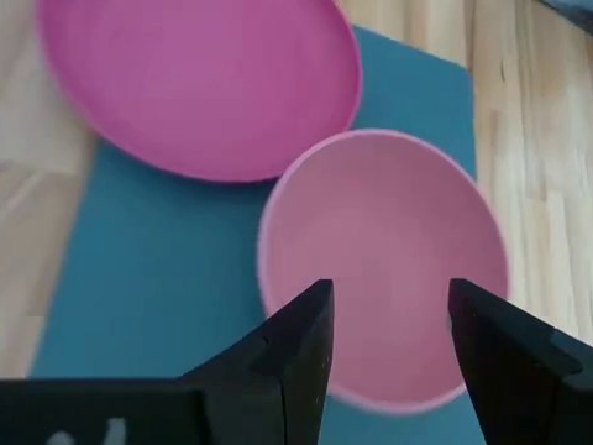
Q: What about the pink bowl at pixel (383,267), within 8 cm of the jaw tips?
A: No
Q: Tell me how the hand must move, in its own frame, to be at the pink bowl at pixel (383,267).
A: Right by 0.6 cm / down by 6.0 cm / forward by 13.7 cm
